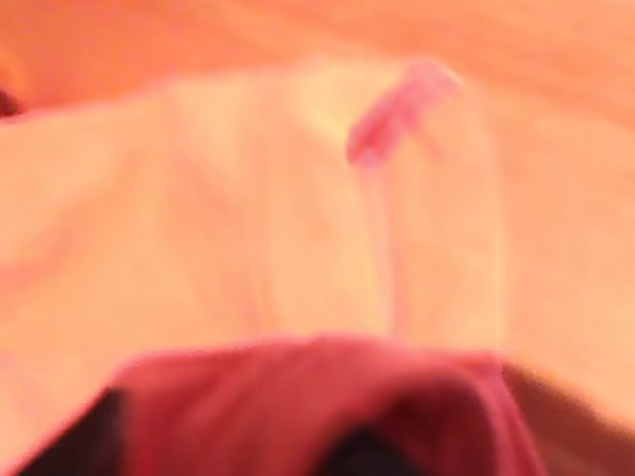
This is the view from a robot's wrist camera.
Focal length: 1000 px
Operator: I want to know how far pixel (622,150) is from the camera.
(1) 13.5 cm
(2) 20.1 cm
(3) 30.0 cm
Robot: (2) 20.1 cm
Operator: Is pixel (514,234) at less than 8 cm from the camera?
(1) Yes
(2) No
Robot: (2) No
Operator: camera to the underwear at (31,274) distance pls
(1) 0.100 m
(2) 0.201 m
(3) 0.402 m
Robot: (2) 0.201 m
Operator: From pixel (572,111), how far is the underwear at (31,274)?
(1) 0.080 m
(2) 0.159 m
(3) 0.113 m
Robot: (3) 0.113 m
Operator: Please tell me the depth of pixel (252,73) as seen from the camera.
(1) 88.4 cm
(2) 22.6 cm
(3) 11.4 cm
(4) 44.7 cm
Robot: (2) 22.6 cm
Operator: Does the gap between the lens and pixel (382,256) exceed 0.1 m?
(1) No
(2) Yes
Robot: (2) Yes
